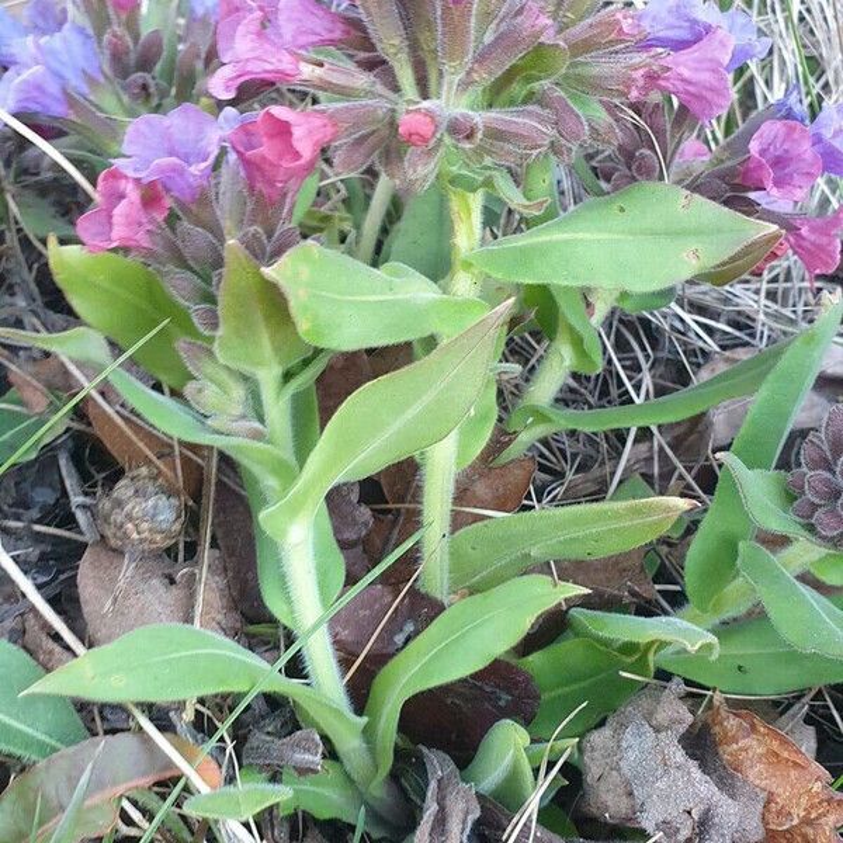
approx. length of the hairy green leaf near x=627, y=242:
0.052 meters
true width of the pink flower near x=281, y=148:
0.016 meters
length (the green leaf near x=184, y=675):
0.053 meters
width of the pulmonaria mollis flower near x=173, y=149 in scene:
0.017 meters
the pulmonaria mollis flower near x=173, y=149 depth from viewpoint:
0.263 meters
